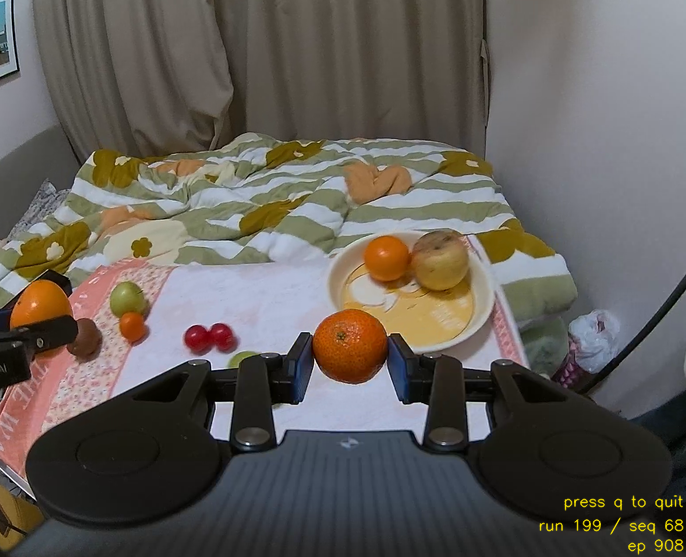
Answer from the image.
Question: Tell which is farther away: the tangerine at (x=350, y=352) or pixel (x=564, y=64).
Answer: Pixel (x=564, y=64).

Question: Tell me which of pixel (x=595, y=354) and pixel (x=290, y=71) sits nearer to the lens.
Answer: Pixel (x=595, y=354).

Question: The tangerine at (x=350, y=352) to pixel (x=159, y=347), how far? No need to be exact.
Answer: 33 cm.

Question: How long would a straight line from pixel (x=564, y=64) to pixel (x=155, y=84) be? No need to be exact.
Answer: 154 cm.

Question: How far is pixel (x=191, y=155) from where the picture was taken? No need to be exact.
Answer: 132 cm.

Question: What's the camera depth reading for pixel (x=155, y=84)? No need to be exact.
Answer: 109 cm.

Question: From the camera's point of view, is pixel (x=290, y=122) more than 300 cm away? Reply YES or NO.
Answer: NO.

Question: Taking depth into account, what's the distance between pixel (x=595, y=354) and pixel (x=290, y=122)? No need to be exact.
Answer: 147 cm.

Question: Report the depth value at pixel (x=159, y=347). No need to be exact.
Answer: 36 cm.

